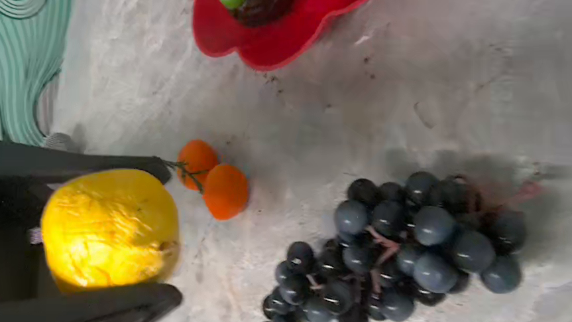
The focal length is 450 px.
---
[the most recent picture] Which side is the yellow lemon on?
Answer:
left
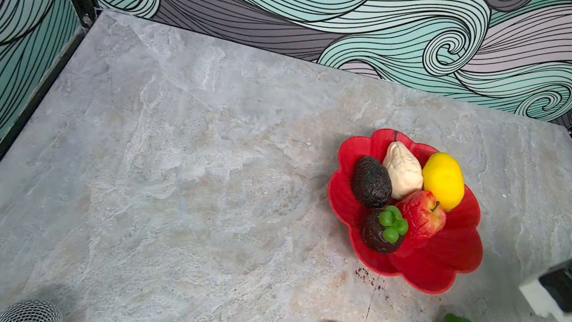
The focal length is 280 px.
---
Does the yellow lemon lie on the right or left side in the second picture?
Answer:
right
